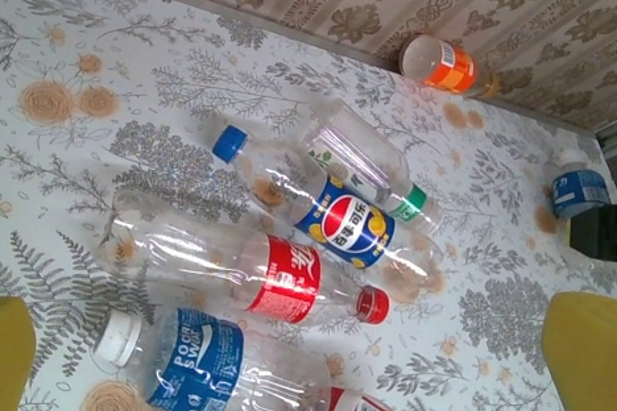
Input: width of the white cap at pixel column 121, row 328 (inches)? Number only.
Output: 0.9
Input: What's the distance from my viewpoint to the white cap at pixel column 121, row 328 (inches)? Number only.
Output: 12.8
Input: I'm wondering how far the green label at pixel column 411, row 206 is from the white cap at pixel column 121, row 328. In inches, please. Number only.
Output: 11.6
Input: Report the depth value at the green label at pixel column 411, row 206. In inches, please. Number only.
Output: 19.7
